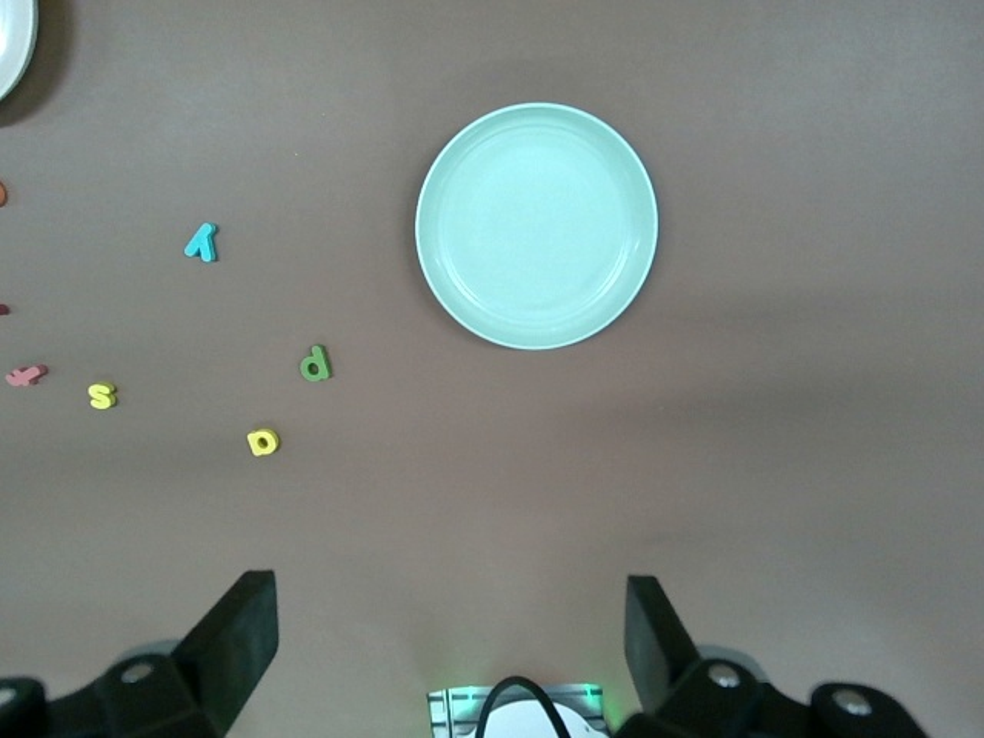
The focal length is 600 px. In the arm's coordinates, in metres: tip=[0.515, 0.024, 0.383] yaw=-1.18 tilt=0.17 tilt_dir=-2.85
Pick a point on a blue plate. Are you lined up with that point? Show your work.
Blue plate: pixel (538, 219)
Going straight down, the gripper lands at: (485, 320)
Error right in the picture ≈ 0.046 m
Error up in the picture ≈ 0.085 m
Picture right, in the arm's axes = (cos(yaw), sin(yaw)) = (cos(-1.18), sin(-1.18)) = (0.381, -0.925)
Picture up, in the arm's axes = (-sin(yaw), cos(yaw)) = (0.925, 0.381)
Move = error right × picture right + error up × picture up = 0.046 × (0.381, -0.925) + 0.085 × (0.925, 0.381) = (0.096, -0.010) m
Goal = tip + move = (0.515, 0.024) + (0.096, -0.010) = (0.611, 0.014) m
Distance to move = √(0.096² + (-0.010)²) = 0.097 m
Lined up (within 0.02 m)? 0.097 ≥ 0.02, so no
